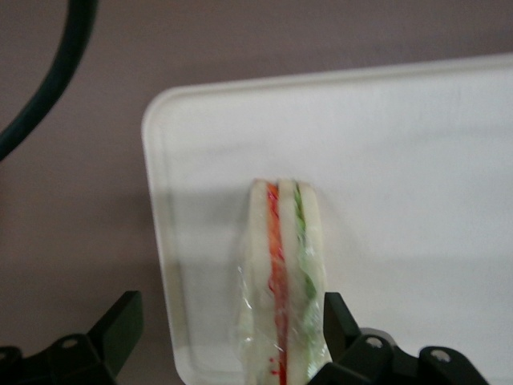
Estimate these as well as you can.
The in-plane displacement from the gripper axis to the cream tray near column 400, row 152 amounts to 12cm right and 7cm up.
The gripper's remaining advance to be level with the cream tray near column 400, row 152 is 8cm.
